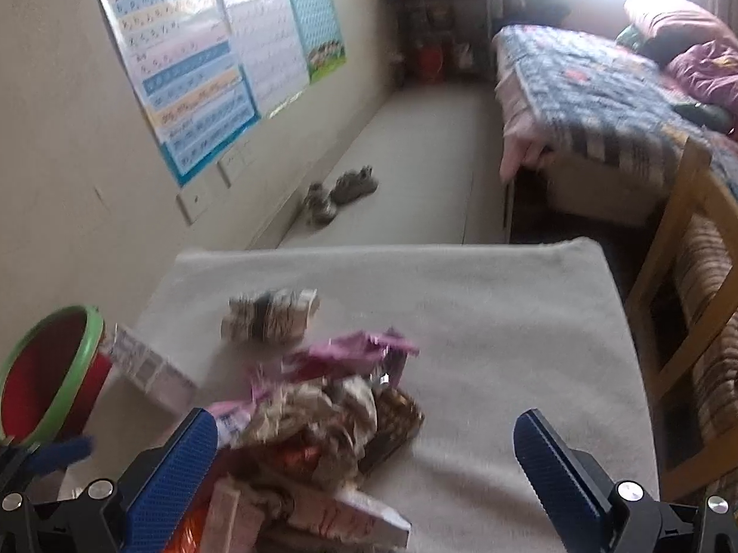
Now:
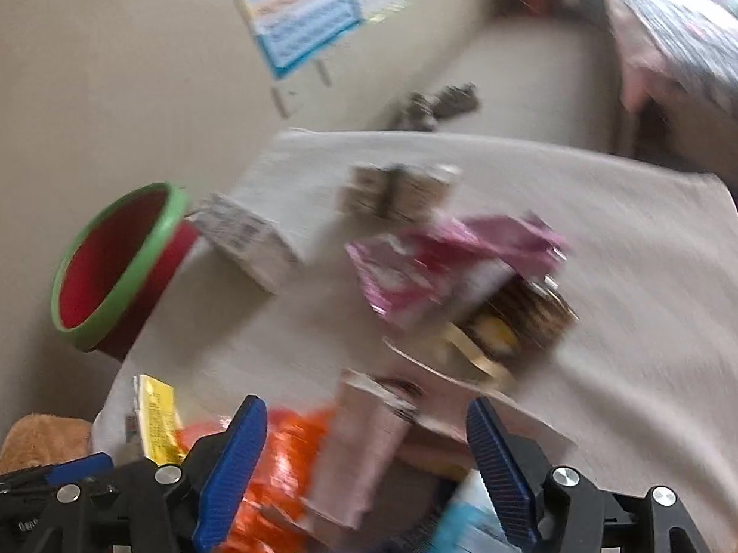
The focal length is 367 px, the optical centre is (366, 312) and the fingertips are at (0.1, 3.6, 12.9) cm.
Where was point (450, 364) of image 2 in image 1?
[313, 470]
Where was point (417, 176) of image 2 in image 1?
[281, 306]
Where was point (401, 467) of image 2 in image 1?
out of view
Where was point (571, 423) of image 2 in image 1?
[427, 503]
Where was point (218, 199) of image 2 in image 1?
[124, 333]
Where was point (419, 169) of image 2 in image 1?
[284, 298]
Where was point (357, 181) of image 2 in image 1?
[234, 312]
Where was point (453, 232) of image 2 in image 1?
[315, 353]
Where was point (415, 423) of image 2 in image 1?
[286, 521]
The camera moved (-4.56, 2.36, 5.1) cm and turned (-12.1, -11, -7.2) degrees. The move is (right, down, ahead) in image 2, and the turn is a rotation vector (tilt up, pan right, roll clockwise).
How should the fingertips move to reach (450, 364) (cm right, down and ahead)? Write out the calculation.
Match in image 1: (313, 470)
Lens distortion: too large to triangulate
Depth by eye ≈ 20.5 cm
Right of the camera = (x − centre x) × depth ÷ focal length = (450 − 366) × 20.5 ÷ 367 = 4.7 cm
Down from the camera = (y − centre y) × depth ÷ focal length = (364 − 312) × 20.5 ÷ 367 = 2.9 cm
From the fingertips = (right, down, depth) − fingertips = (4.7, 2.9, 20.5) − (0.1, 3.6, 12.9) = (4.6, -0.7, 7.6) cm
Would the fingertips close on that exact spot? no
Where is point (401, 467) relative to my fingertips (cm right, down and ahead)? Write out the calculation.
Match in image 1: out of view, so can't triangulate
Depth by eye ≈ 18.7 cm
Right of the camera ≈ 1.9 cm
Down from the camera ≈ 8.5 cm
From the fingertips = (right, down, depth) − fingertips = (1.9, 8.5, 18.7) − (0.1, 3.6, 12.9) = (1.8, 4.9, 5.8) cm
Would the fingertips close on that exact spot? no
